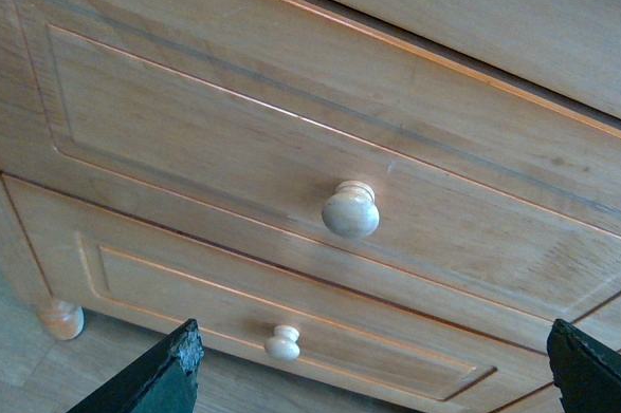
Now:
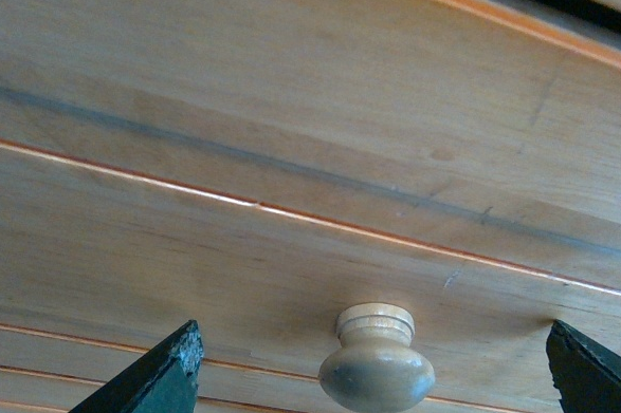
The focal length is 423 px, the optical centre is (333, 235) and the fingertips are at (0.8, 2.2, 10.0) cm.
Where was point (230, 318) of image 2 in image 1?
[279, 187]
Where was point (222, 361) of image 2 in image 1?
[270, 223]
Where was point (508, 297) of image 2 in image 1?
[421, 181]
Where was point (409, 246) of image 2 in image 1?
[369, 144]
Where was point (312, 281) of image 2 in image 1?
[322, 163]
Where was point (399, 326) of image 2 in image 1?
[365, 192]
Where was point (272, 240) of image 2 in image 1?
[305, 136]
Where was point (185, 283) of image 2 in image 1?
[261, 160]
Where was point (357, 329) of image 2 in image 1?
[343, 191]
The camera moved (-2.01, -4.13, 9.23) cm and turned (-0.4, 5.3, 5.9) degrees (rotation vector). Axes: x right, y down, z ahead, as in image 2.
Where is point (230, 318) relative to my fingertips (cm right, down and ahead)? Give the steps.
Same point in image 1: (279, 187)
Lens distortion: small
Corrected for the turn = (279, 187) rotated by (0.4, -5.3, -5.9) degrees = (234, 191)
Shift in y = 191 - 318 = -127 px
Pixels from centre = 191 - 235 = -44 px
Depth = (focal length * move down - pixels from centre * move ahead) / shift = (423 * (-4.13) - (-44) * 9.23) / (-127) = (-1746.99 - (-406.12)) / (-127) = -1340.87 / (-127) = 10.6 cm
Right of the camera = (x - centre x) * depth / focal length = (230 - 333) * 10.6 / 423 = -2.6 cm
Down from the camera = (y - centre y) * depth / focal length = (318 - 235) * 10.6 / 423 = 2.1 cm
Offset = (right, down, depth) - fingertips = (-2.6, 2.1, 10.6) - (0.8, 2.2, 10.0) = (-3.4, -0.1, 0.6) cm
Would closing now pinch that exact spot? maybe
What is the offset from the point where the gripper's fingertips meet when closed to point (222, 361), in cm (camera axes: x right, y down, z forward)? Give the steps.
Same point in image 1: (270, 223)
Lens distortion: small
Corrected for the turn = (270, 223) rotated by (0.4, -5.3, -5.9) degrees = (228, 228)
Shift in y = 228 - 361 = -133 px
Pixels from centre = 228 - 235 = -7 px
Depth = (focal length * move down - pixels from centre * move ahead) / shift = (423 * (-4.13) - (-7) * 9.23) / (-133) = (-1746.99 - (-64.61)) / (-133) = -1682.38 / (-133) = 12.6 cm
Right of the camera = (x - centre x) * depth / focal length = (222 - 333) * 12.6 / 423 = -3.3 cm
Down from the camera = (y - centre y) * depth / focal length = (361 - 235) * 12.6 / 423 = 3.8 cm
Offset = (right, down, depth) - fingertips = (-3.3, 3.8, 12.6) - (0.8, 2.2, 10.0) = (-4.1, 1.6, 2.6) cm
Would closing now pinch that exact spot? no
